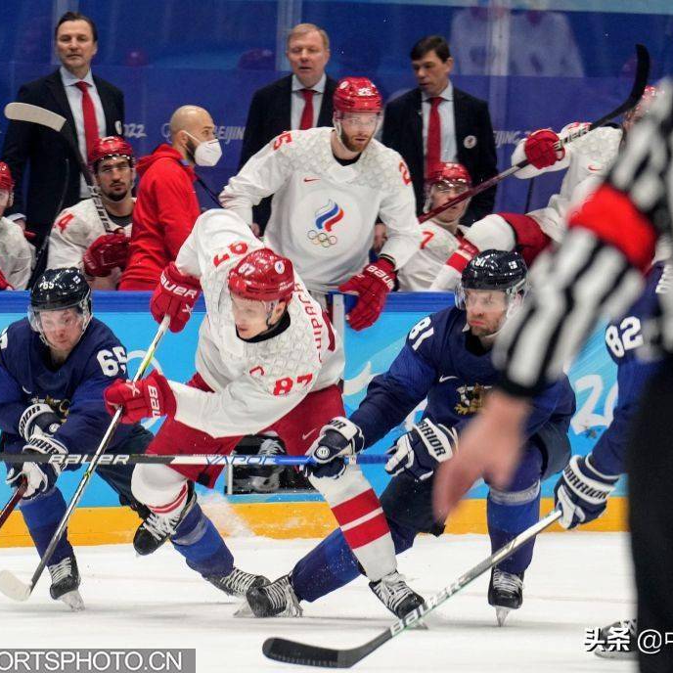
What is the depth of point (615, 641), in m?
7.105
